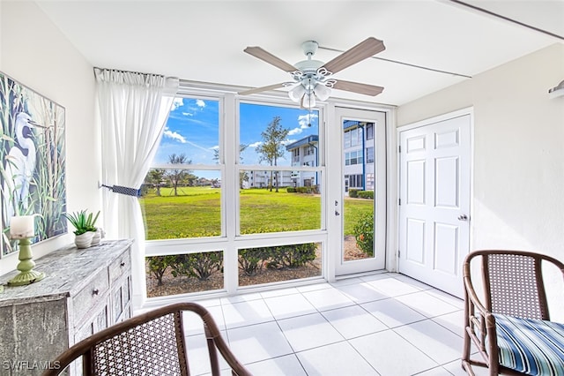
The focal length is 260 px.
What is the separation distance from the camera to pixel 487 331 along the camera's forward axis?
1277mm

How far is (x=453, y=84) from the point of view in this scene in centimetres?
285

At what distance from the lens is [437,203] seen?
3.09m

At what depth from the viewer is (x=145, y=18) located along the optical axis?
1.70 meters

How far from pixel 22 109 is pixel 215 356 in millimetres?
1642

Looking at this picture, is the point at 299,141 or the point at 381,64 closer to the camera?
the point at 381,64

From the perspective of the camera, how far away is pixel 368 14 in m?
1.65

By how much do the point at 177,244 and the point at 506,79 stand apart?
3.61 m

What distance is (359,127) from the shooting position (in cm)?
360

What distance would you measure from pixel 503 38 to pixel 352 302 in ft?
8.79

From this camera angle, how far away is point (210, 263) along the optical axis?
3.02 meters

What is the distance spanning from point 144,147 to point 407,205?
10.7 feet

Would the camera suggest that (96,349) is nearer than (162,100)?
Yes

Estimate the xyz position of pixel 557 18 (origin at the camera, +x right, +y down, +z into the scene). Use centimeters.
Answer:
(157, -96, 147)

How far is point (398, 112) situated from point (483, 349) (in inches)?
116

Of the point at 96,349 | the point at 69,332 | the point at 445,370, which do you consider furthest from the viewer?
the point at 445,370

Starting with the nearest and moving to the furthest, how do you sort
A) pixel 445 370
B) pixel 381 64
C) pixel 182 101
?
pixel 445 370 → pixel 381 64 → pixel 182 101

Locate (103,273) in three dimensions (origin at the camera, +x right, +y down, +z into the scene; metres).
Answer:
(-1.06, 0.50, 1.53)

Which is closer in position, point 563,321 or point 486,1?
point 486,1

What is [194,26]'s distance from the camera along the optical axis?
5.88 ft

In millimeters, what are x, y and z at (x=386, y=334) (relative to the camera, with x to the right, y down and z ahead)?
(897, 1253, 2215)

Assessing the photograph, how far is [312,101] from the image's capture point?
6.89 ft

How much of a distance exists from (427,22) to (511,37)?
29.7 inches
